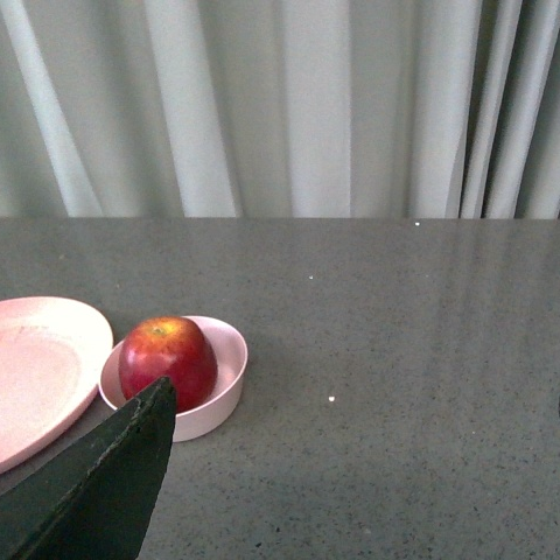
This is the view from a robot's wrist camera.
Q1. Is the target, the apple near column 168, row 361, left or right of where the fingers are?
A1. It's left for the apple near column 168, row 361.

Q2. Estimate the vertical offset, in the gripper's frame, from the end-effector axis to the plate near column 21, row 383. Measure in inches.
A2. You'd move 8.5 in down.

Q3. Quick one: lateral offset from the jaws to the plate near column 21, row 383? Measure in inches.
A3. 11.3 in left, roughly.

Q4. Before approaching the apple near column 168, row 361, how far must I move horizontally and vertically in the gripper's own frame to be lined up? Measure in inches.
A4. It's 5.1 in left and 6.1 in down.

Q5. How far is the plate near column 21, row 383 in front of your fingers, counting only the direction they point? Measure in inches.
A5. Estimated 9.4 in.

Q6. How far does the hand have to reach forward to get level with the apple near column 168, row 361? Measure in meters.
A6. Still 0.198 m.

